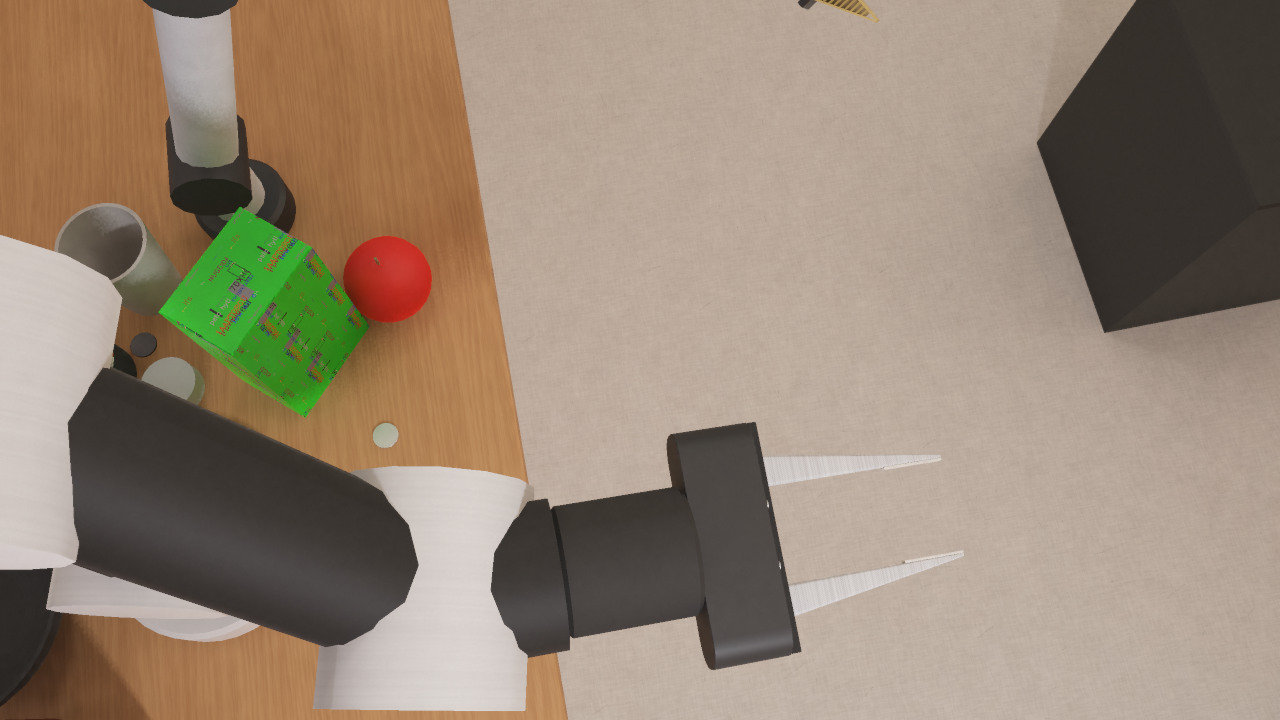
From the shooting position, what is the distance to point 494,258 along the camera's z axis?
1.91 m

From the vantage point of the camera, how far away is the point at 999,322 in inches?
73.41

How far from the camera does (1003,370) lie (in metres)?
1.84

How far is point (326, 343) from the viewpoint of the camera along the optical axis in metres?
0.82

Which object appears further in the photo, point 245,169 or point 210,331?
point 245,169

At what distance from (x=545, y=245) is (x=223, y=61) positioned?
1.23 m

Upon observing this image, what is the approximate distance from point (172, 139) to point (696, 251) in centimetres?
119.9

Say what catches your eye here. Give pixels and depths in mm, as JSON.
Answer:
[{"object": "box", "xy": [268, 311], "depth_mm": 718}]

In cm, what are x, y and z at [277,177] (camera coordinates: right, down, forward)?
(-30.7, -15.5, 88.9)

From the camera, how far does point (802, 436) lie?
1.80 m

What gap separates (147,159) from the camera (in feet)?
3.06

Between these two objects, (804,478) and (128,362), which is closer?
(804,478)

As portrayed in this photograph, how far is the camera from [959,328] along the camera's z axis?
1861 millimetres

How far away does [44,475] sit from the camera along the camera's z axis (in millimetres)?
409

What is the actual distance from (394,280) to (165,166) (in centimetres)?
27.1

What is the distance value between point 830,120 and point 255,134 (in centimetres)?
129.3

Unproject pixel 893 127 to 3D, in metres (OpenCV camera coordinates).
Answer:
(0.480, -0.440, 1.988)

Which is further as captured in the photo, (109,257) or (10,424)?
(109,257)
